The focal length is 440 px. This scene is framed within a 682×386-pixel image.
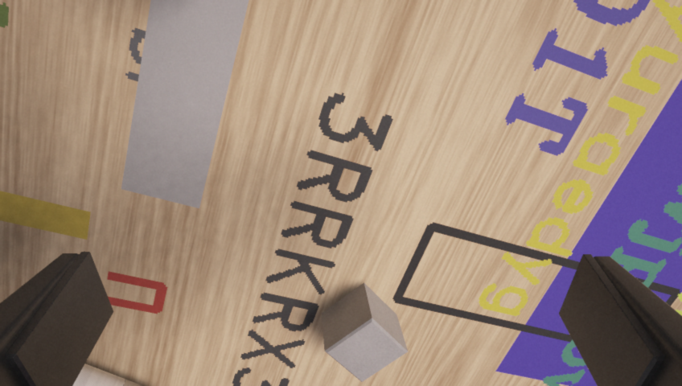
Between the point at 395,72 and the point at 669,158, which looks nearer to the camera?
the point at 395,72

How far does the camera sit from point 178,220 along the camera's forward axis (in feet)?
0.497

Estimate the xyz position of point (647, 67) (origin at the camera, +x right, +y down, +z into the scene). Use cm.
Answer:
(10.0, -4.1, 14.3)

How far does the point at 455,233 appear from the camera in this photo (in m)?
0.164

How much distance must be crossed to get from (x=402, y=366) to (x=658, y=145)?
0.130 metres

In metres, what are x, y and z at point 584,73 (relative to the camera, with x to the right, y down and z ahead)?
(0.079, -0.039, 0.142)

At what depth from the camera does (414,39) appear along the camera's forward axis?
133mm

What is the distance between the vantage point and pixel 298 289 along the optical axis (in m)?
0.168

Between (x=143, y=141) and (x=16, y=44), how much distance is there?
42 millimetres

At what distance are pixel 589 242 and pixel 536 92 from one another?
2.67 inches

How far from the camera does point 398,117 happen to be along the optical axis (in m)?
0.143

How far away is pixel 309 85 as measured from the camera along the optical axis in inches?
5.36

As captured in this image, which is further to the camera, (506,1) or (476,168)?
(476,168)

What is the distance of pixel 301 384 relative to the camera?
19.0 cm

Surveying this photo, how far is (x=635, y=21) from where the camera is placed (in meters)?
0.137

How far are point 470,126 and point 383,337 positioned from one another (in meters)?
0.078

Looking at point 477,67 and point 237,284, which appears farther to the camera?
point 237,284

